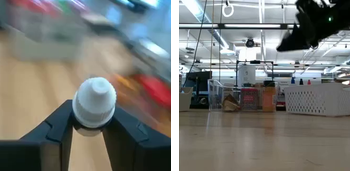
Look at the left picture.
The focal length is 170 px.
In this image, the depth of the small white-capped bottle at pixel [93, 108] is roughly 0.076m.
Side to side, the width of the small white-capped bottle at pixel [93, 108] is about 0.021m.
